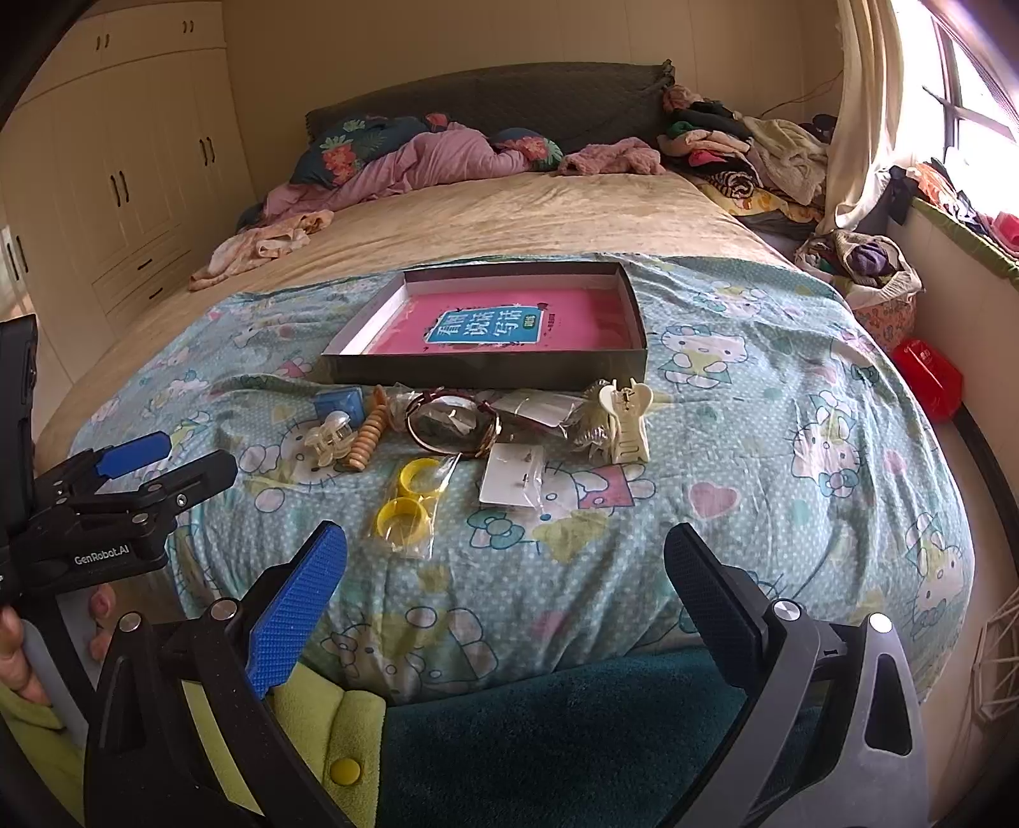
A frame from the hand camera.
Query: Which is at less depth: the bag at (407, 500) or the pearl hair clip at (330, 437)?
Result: bag
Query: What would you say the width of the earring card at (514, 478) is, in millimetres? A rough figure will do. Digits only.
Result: 41
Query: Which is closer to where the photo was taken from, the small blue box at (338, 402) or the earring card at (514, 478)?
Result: earring card
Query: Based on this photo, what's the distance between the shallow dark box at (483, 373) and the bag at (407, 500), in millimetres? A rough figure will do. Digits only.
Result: 130
